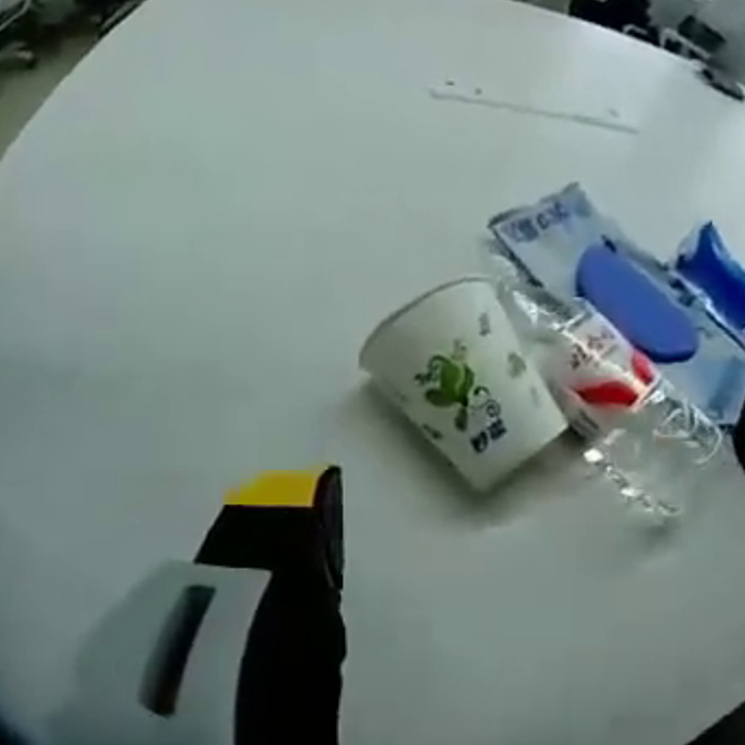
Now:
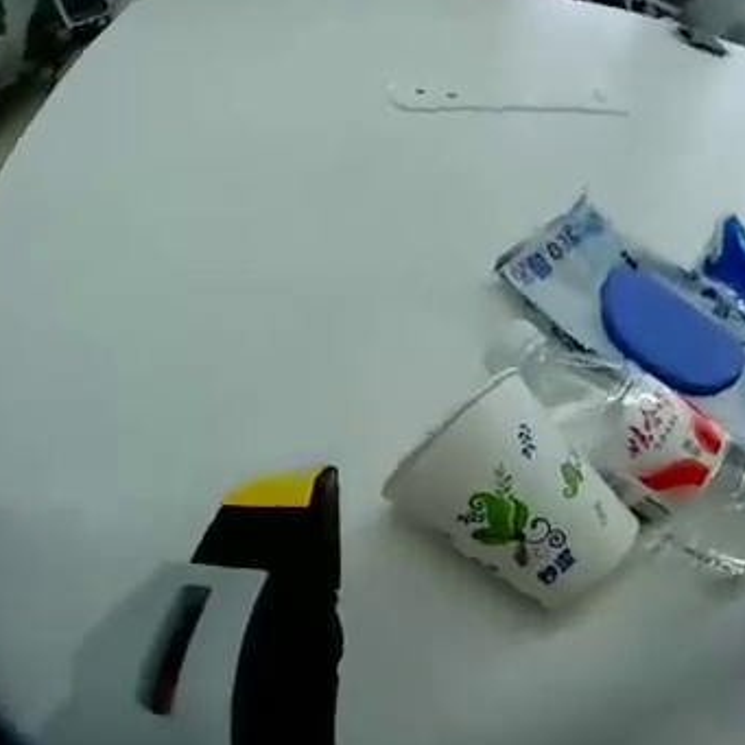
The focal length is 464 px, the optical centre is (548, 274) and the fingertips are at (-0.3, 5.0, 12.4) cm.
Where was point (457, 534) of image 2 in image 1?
[413, 395]
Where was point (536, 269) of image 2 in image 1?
[524, 232]
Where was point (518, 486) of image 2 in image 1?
[470, 356]
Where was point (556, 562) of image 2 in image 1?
[488, 429]
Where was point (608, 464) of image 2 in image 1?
[552, 374]
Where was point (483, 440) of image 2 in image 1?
[449, 316]
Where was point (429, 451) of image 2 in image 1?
[403, 317]
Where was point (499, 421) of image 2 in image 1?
[464, 305]
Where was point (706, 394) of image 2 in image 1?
[660, 361]
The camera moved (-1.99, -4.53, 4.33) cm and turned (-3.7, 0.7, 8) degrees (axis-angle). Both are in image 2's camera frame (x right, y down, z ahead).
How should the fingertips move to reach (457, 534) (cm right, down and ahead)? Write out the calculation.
Match in image 1: (413, 395)
Lens distortion: too large to triangulate
Depth ≈ 14.4 cm
Right of the camera ≈ -3.2 cm
Down from the camera ≈ 9.2 cm
From the fingertips = (right, down, depth) − fingertips = (-3.2, 9.2, 14.4) − (-0.3, 5.0, 12.4) = (-2.9, 4.2, 2.0) cm
Would the fingertips close on that exact spot? no
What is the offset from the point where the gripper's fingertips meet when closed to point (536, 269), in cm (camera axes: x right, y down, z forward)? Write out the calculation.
Match in image 1: (524, 232)
Lens distortion: small
Corrected for the turn = (524, 232) rotated by (3.7, -0.7, -8) degrees = (510, 206)
Disparity in y = 206 − 269 = -63 px
Pixels from centre = 206 − 274 = -68 px
Depth = (focal length × move down − pixels from centre × move ahead) / disparity = (464 × (-4.53) − (-68) × 4.33) / (-63) = (-2101.92 − (-294.44)) / (-63) = -1807.48 / (-63) = 28.7 cm
Right of the camera = (x − centre x) × depth / focal length = (536 − 548) × 28.7 / 464 = -0.7 cm
Down from the camera = (y − centre y) × depth / focal length = (269 − 274) × 28.7 / 464 = -0.3 cm
From the fingertips = (right, down, depth) − fingertips = (-0.7, -0.3, 28.7) − (-0.3, 5.0, 12.4) = (-0.4, -5.3, 16.3) cm
Would the fingertips close on that exact spot? no
